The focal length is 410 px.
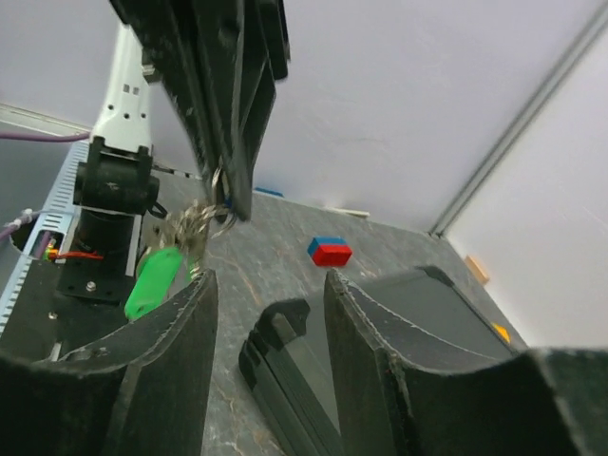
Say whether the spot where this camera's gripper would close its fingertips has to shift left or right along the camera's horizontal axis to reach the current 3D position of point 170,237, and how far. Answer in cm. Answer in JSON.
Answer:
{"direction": "left", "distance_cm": 4.9}

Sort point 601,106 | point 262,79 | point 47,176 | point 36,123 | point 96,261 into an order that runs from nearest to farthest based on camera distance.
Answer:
1. point 262,79
2. point 96,261
3. point 47,176
4. point 36,123
5. point 601,106

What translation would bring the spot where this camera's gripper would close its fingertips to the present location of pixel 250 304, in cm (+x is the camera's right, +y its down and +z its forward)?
(-6.2, 8.7, 40.7)

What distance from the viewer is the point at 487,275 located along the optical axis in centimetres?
93.3

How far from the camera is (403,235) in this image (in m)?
0.932

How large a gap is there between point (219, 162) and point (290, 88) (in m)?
0.638

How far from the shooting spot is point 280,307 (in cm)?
41.8

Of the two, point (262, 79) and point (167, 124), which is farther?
point (167, 124)

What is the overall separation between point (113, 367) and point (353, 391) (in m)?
0.052

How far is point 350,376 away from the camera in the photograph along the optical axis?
3.74 inches

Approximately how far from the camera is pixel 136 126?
1.401 ft

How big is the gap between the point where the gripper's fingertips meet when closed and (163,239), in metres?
0.067

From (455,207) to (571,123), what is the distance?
0.292 meters

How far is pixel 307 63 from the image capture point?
747mm

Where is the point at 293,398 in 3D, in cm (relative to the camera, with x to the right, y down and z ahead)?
(-1.1, 16.2, 38.9)

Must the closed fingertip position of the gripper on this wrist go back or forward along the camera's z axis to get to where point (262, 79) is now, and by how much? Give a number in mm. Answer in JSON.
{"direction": "forward", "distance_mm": 61}

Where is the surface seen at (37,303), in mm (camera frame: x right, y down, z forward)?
(-281, 80, 411)

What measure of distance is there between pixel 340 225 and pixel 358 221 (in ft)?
0.221

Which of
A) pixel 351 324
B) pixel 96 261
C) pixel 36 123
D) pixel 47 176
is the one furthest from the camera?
pixel 36 123

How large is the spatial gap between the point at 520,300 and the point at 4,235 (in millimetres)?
891

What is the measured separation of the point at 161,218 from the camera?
62.4cm

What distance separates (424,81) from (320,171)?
27.1 centimetres

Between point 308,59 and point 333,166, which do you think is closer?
point 308,59

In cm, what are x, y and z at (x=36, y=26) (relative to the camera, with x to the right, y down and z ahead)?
(-41.7, -31.5, 60.8)

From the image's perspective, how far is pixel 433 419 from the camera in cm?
5.4

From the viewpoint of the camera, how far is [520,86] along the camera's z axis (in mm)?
875
